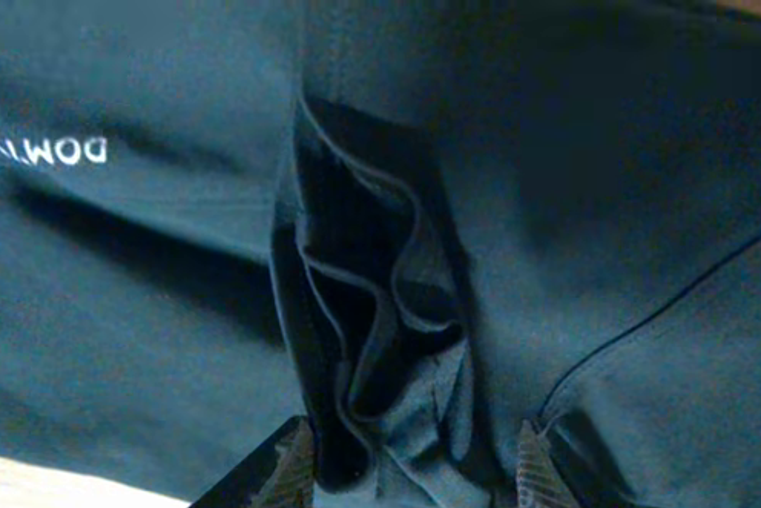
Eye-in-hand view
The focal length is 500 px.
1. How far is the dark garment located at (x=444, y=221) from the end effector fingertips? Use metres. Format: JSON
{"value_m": 0.071}
